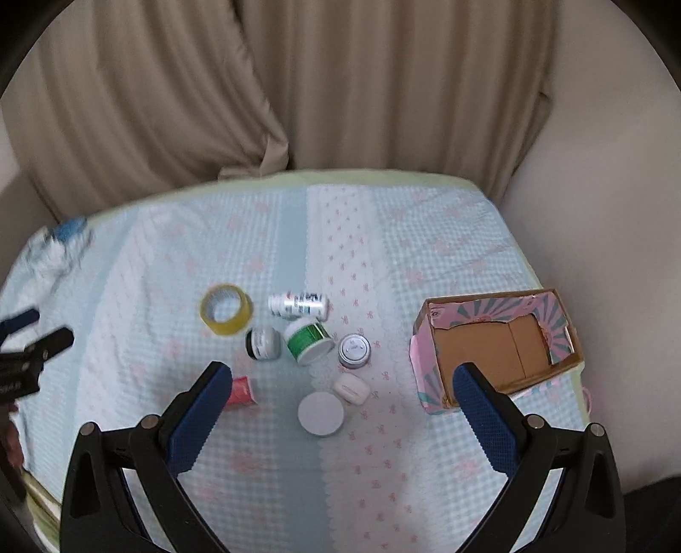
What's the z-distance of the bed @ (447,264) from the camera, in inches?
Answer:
21.9 inches
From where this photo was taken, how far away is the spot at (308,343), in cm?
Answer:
39.7 centimetres
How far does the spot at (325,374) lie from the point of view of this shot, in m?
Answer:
0.421 metres
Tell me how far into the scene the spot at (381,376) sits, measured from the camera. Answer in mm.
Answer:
419 millimetres
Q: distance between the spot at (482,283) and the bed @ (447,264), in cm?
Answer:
9.3 centimetres
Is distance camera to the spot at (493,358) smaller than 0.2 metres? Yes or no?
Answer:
no
